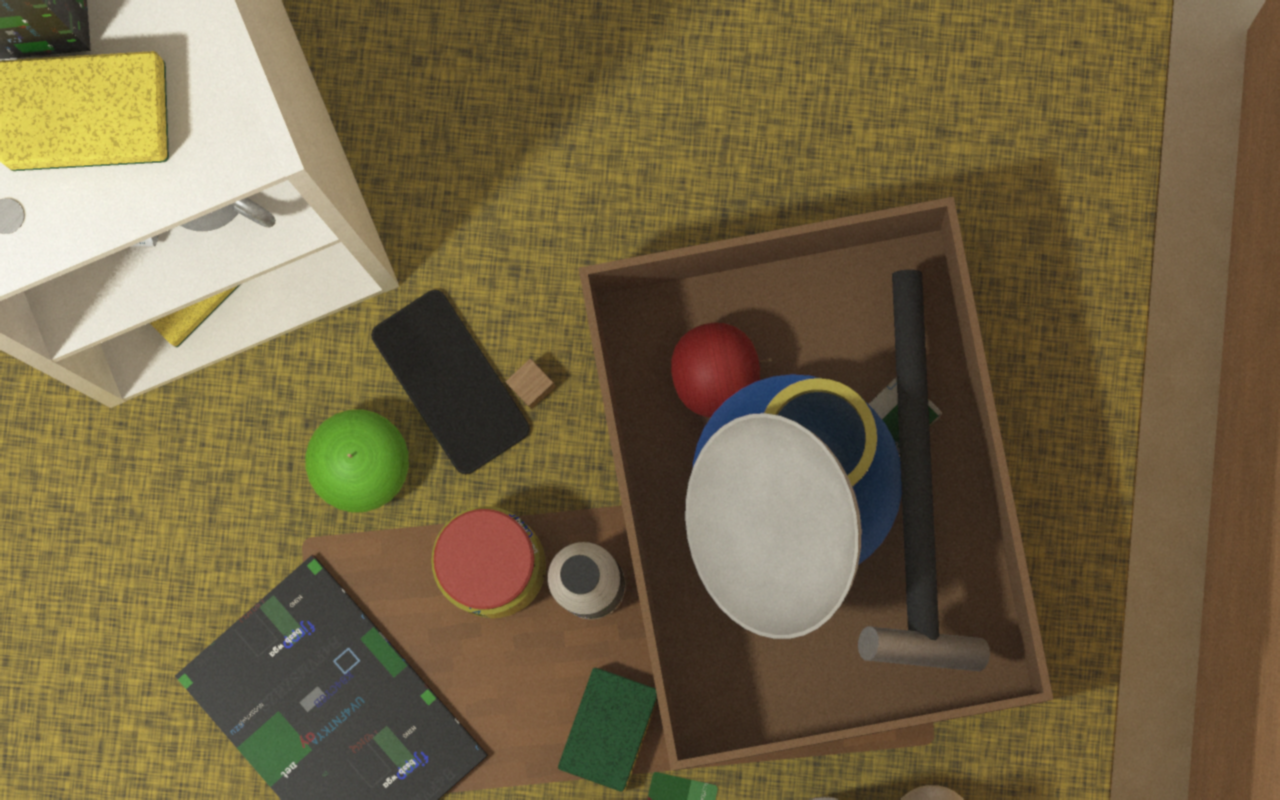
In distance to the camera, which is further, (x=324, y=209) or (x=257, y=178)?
(x=324, y=209)

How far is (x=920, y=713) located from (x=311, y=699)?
493 mm

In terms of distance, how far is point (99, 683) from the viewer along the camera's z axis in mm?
2690

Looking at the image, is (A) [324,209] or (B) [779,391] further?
(B) [779,391]

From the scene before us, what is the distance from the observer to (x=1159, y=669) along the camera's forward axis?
10.766ft

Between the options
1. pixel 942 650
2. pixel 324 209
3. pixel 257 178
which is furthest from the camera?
pixel 942 650

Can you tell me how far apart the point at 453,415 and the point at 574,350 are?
11.3 cm

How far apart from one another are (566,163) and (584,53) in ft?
0.307

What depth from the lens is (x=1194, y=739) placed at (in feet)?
10.679

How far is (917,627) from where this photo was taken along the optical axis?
8.443 ft

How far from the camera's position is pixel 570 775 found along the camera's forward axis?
104.88 inches

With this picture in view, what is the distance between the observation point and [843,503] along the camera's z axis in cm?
252.2

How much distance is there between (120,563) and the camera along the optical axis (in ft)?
8.859

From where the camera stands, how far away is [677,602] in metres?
2.673

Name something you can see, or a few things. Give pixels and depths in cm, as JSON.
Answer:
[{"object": "book", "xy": [327, 700], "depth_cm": 266.7}, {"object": "sponge", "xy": [608, 729], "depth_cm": 263.8}]

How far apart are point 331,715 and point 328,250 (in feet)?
1.251

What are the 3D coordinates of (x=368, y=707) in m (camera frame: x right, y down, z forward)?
(-0.220, 0.249, 2.665)

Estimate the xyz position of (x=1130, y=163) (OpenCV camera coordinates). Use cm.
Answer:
(40.3, -19.4, 269.9)
